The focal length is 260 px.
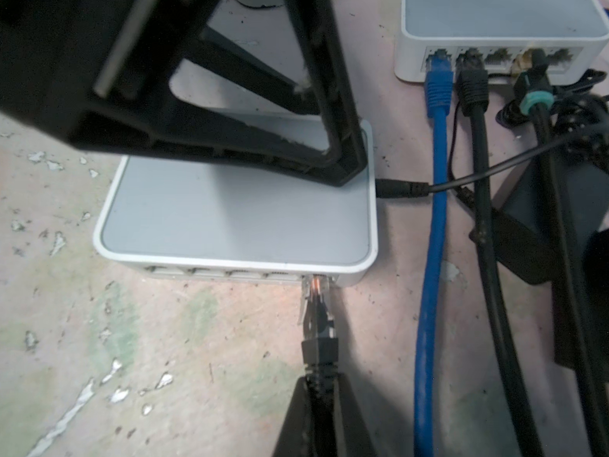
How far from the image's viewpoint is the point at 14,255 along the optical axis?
12.0 centimetres

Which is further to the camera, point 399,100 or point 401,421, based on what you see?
point 399,100

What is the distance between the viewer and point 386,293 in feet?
0.366

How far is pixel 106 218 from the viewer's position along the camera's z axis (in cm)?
10.2

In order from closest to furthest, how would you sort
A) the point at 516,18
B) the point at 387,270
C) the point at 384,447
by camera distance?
the point at 384,447 < the point at 387,270 < the point at 516,18

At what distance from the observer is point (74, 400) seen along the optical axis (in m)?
0.098

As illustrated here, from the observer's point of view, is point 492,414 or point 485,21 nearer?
point 492,414

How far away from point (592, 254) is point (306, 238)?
0.366 ft

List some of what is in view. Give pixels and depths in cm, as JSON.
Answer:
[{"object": "white switch", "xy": [235, 213], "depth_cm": 10.3}]

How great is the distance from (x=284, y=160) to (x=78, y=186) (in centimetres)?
11.2

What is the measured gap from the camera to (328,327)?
0.310 feet

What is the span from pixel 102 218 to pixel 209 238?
4.0 cm

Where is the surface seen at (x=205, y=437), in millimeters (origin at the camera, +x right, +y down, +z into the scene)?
(-35, 69, 92)

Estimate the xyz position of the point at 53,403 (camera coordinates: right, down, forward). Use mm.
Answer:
(-90, 59, 97)

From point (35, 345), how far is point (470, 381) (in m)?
0.170

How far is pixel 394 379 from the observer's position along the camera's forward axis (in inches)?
3.87

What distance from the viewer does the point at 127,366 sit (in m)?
0.102

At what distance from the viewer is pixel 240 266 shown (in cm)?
9.5
